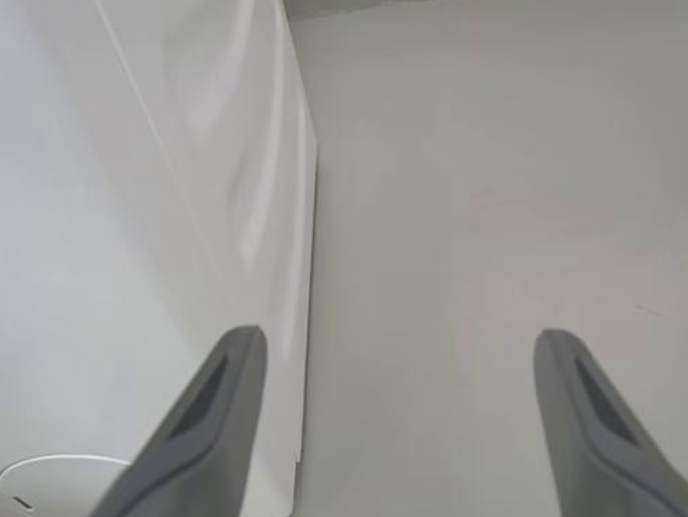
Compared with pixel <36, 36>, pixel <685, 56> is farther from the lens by 23.7 inches.
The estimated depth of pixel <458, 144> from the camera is 30.0 inches.
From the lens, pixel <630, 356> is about 20.4 inches away.
